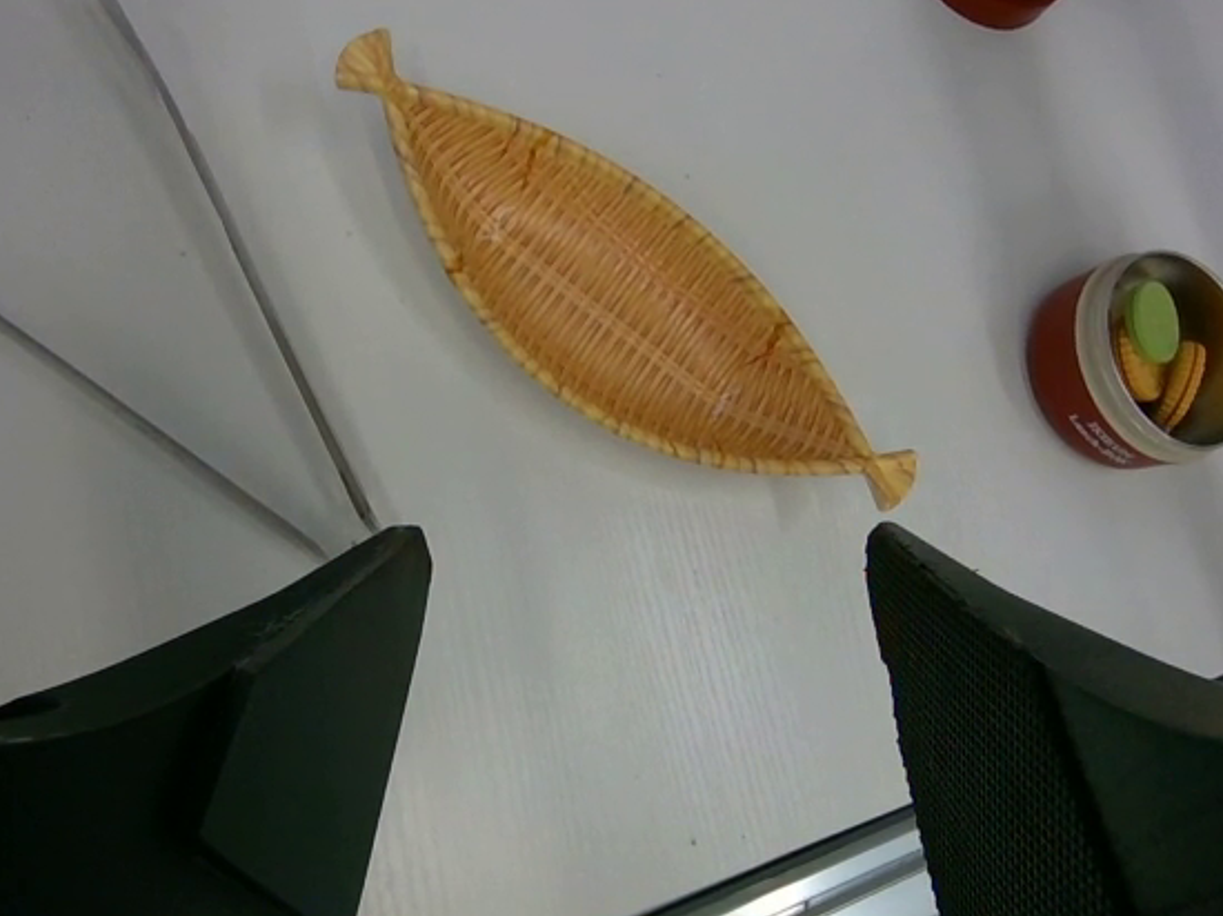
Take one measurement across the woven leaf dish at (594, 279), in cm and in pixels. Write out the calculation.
True size: about 25.4 cm
Opposite edges: (335, 70), (828, 473)
Apparent size = sqrt((828 - 335)^2 + (473 - 70)^2) = 637 px
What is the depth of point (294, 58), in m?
0.374
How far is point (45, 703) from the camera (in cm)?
7.6
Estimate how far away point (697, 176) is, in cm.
43.3
